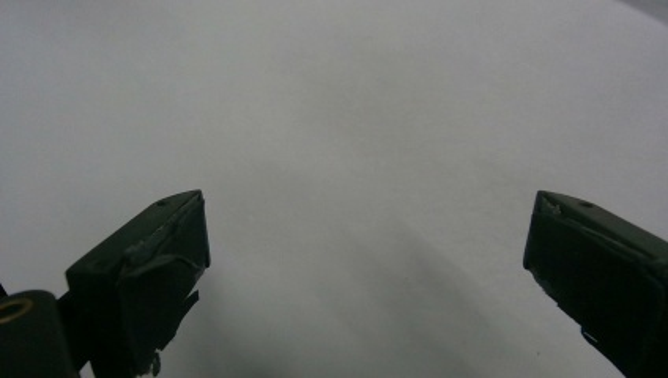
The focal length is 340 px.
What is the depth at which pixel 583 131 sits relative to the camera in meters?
0.16

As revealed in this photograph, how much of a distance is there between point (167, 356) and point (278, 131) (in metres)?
0.10

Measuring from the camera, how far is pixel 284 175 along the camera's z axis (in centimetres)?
15.2

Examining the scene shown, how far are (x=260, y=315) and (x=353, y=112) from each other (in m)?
0.10

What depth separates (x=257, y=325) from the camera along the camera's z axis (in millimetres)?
130

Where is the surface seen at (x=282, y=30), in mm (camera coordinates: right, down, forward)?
(-27, -84, 182)

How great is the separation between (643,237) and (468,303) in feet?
0.24

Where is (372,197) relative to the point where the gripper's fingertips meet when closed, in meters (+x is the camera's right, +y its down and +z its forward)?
(0.008, -0.003, 0.035)

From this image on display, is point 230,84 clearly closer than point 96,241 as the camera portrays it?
No

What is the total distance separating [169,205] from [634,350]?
3.90 inches

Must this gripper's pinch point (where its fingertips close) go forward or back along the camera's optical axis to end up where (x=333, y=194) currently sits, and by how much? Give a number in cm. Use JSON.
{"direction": "forward", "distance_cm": 3.6}

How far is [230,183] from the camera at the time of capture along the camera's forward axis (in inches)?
5.95

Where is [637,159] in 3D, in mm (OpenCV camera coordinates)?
(135, -13, 151)

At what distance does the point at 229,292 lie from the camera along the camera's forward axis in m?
0.14

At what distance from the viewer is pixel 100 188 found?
15.2cm

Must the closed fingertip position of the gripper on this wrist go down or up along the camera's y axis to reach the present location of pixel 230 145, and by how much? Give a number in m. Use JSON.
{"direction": "up", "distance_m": 0.026}

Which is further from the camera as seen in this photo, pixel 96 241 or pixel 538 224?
pixel 96 241

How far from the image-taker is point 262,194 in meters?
0.15

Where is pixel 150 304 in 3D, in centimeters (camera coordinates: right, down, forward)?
(-3.5, 2.2, 6.5)

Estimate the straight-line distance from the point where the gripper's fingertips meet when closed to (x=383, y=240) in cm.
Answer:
3.4

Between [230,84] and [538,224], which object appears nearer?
[538,224]

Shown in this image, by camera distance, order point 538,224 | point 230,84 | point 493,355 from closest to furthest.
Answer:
point 538,224 → point 493,355 → point 230,84

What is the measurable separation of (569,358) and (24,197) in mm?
233

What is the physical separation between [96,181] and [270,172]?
7.9 centimetres

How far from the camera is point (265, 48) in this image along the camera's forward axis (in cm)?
17.8

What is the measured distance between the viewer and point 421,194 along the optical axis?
14.7cm

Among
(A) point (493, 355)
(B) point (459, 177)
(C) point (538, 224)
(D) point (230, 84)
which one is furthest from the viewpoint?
(D) point (230, 84)
